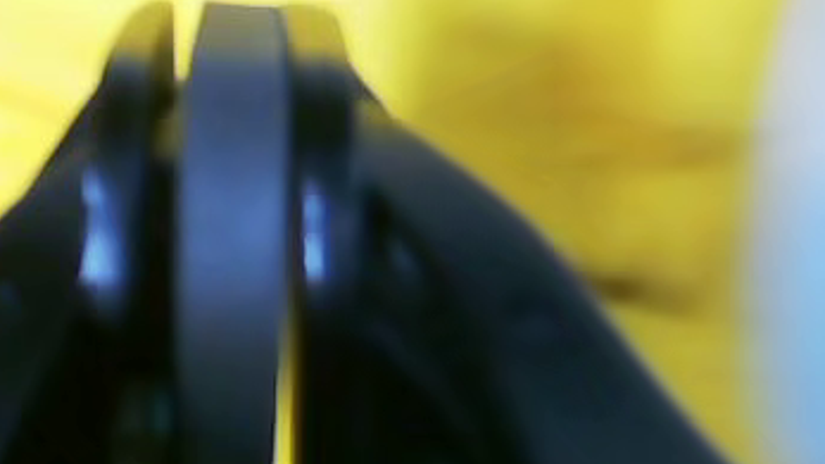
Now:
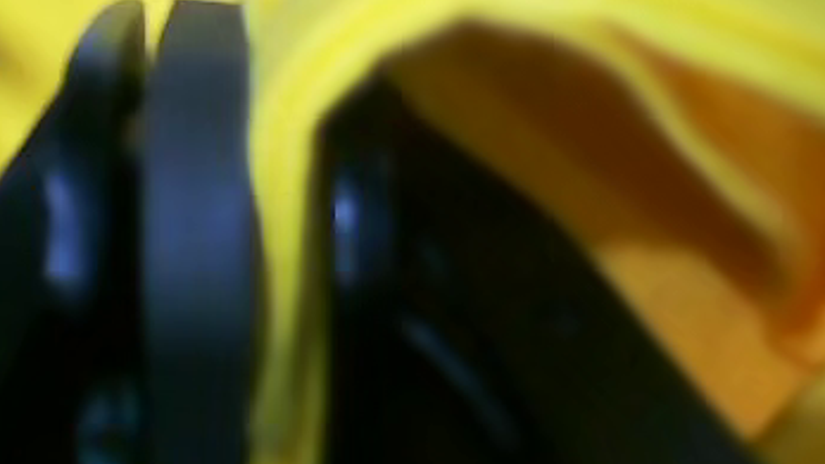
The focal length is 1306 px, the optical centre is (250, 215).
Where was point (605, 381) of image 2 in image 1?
on the gripper
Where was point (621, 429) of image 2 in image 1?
on the gripper
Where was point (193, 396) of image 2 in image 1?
on the gripper
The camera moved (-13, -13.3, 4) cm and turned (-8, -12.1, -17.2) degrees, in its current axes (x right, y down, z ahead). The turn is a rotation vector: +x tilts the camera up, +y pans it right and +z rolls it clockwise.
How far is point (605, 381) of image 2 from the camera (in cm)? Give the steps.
In image 1: it moves with the camera, so can't triangulate
Estimated depth ≈ 7.5 cm
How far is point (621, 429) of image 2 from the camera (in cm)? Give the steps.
In image 1: it moves with the camera, so can't triangulate
Estimated depth ≈ 7.1 cm
